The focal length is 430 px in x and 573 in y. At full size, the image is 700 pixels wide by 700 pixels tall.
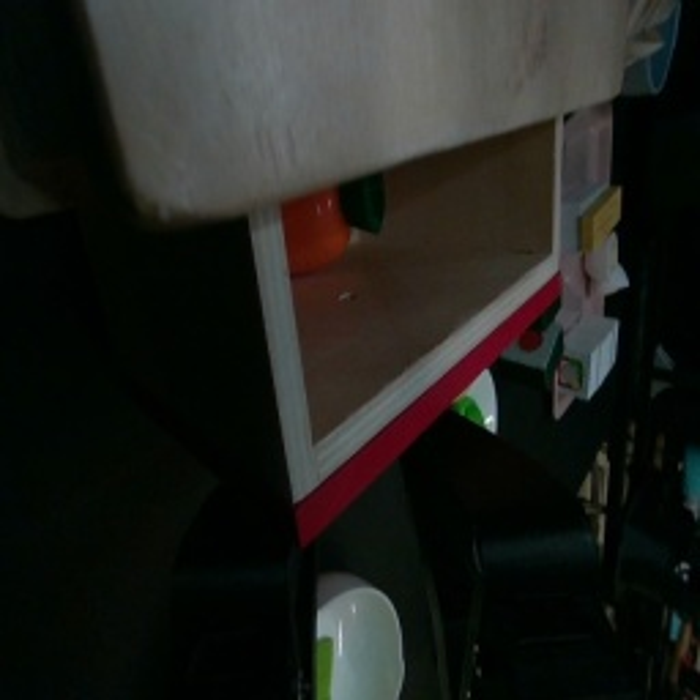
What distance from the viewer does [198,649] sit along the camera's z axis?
0.068 m

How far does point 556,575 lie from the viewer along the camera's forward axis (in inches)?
2.85

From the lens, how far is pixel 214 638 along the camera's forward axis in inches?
2.69

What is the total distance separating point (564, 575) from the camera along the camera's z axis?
7.2 cm

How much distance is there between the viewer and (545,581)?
72mm

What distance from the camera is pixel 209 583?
69 millimetres
